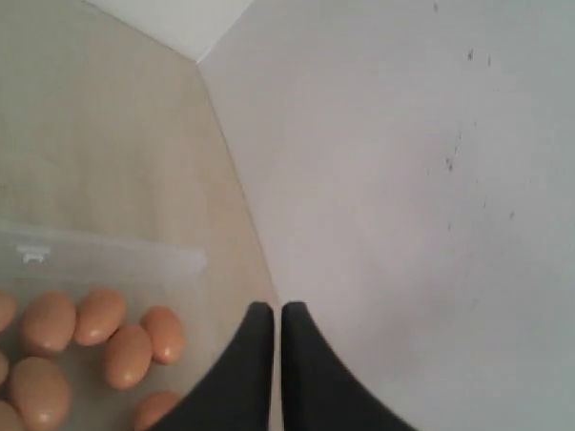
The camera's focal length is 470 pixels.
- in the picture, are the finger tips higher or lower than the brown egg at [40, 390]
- In the picture, the finger tips appear higher than the brown egg at [40, 390].
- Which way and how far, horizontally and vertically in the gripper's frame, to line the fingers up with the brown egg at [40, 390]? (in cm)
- Go 18.4 cm left and 18.5 cm down.
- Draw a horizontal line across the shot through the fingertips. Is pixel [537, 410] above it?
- No.
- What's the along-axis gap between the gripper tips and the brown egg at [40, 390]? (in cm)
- About 19.2 cm, forward only.
